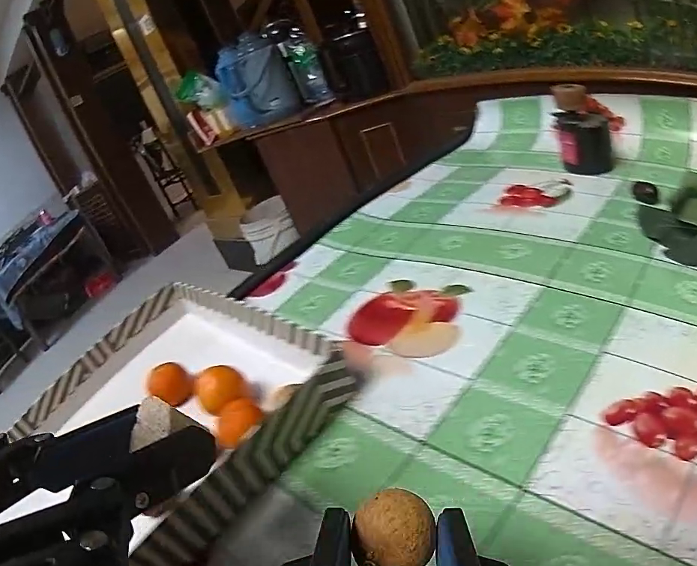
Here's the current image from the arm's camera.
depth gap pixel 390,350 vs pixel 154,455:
0.161 metres.
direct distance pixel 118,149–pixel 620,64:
3.560 metres.
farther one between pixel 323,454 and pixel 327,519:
Pixel 323,454.
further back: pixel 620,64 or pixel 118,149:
Pixel 118,149.
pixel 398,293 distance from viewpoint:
0.345 metres.
